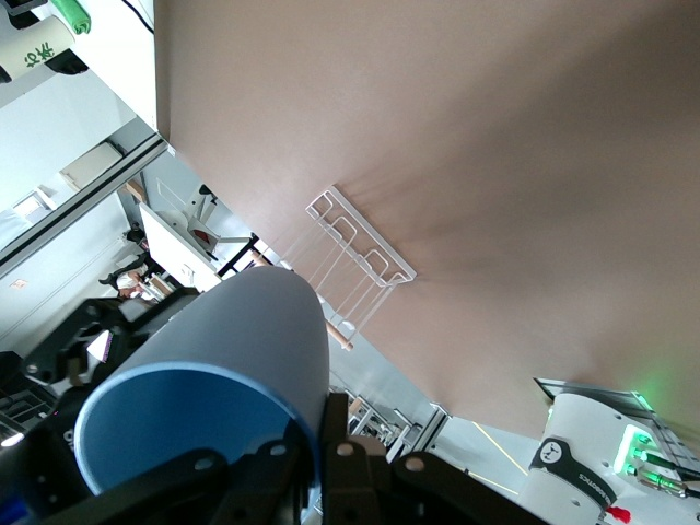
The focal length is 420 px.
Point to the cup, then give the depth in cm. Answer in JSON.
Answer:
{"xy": [220, 372], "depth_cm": 11.7}

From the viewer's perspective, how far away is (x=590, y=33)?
0.32 metres

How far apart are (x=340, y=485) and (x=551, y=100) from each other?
0.39 metres

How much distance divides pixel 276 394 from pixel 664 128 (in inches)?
14.82

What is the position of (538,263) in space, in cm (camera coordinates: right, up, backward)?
(24.2, 0.2, -55.0)

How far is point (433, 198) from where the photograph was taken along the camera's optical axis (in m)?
0.59

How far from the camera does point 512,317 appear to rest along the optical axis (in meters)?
0.69

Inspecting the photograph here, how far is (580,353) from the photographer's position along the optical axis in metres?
0.64

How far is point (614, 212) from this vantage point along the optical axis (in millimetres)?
422

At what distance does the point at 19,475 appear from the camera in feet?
0.81

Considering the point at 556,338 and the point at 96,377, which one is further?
the point at 556,338

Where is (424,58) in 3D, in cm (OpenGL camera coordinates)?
(7.4, 21.1, -43.2)

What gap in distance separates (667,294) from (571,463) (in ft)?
1.05

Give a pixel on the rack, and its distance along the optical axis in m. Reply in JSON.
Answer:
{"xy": [357, 264], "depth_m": 0.901}

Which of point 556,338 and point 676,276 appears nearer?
point 676,276

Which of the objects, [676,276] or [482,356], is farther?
[482,356]

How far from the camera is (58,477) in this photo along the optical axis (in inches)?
10.07

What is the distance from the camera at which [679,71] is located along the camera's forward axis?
0.994 feet

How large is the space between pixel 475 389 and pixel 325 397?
96.3 centimetres
